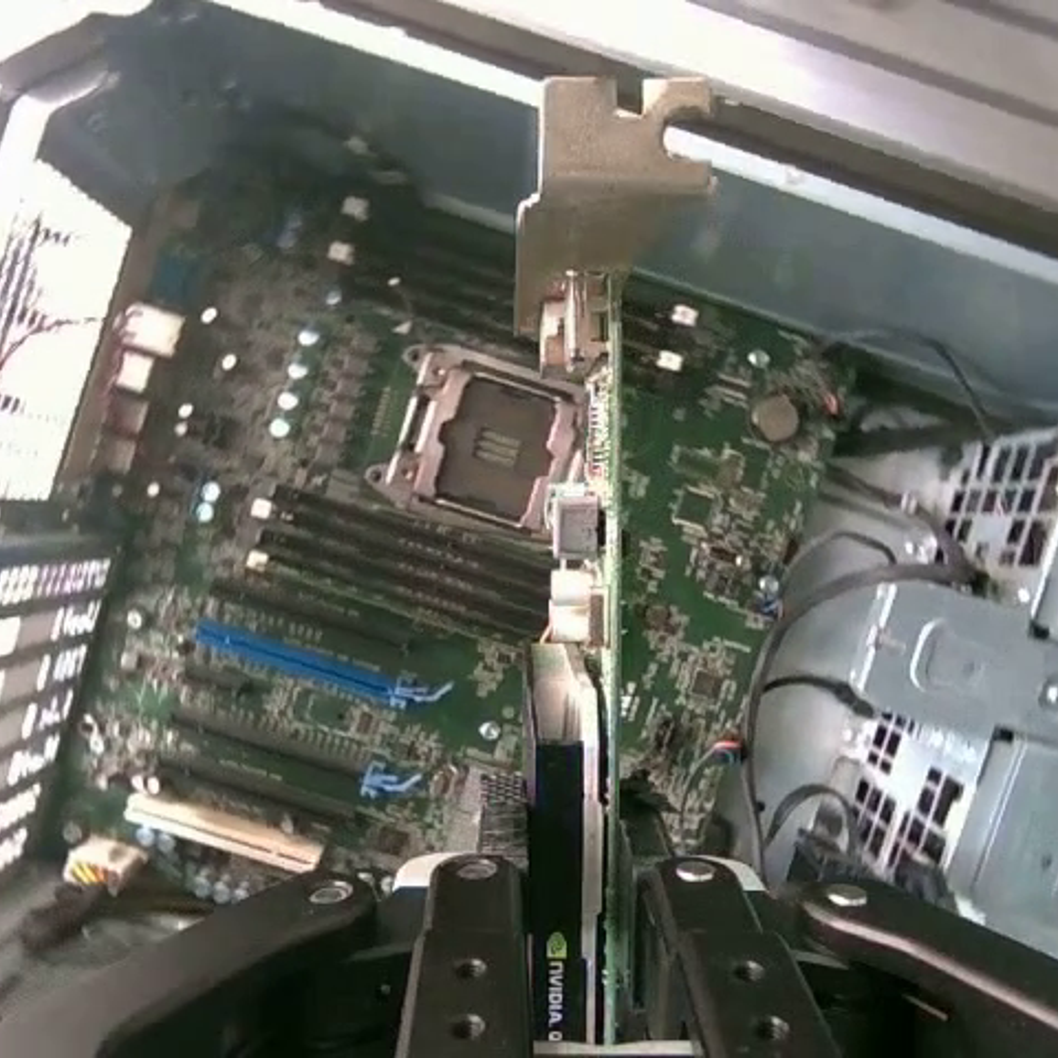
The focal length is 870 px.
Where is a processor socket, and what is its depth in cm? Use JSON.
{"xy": [490, 435], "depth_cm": 38.3}
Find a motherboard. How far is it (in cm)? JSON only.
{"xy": [358, 441], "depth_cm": 38.3}
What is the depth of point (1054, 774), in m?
0.31
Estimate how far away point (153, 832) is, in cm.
37.8
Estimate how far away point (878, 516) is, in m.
0.40
